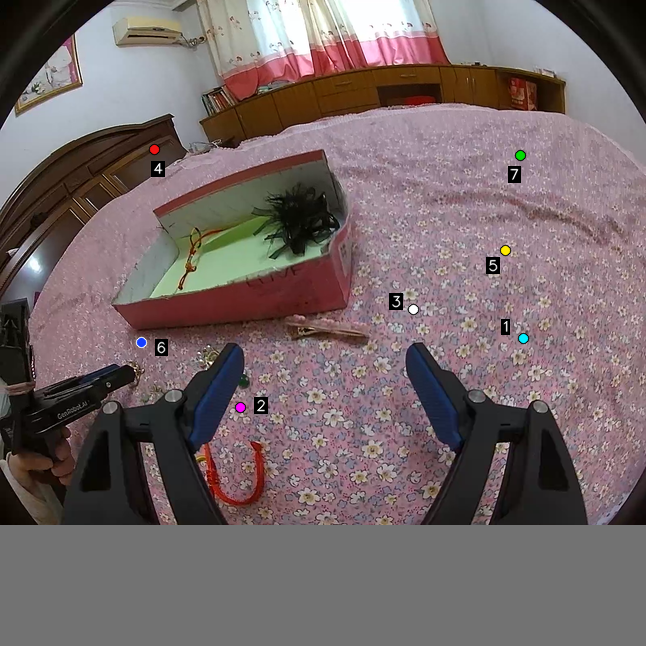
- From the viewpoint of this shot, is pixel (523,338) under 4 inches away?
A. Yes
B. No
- B.
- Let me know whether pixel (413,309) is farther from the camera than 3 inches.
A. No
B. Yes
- B.
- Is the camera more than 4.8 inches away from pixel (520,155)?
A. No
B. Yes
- B.
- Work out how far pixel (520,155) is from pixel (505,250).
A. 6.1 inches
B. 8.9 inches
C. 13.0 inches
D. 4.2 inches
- B.
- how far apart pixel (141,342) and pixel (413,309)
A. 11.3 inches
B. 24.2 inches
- A.
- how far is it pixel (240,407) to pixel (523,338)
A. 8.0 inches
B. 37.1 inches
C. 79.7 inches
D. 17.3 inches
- A.
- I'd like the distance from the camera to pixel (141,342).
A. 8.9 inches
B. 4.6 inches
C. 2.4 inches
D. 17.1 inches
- A.
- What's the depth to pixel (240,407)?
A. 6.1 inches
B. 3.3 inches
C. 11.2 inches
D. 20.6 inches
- A.
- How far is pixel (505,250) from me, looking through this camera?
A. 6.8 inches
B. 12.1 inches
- A.
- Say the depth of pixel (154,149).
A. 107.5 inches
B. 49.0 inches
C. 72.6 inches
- B.
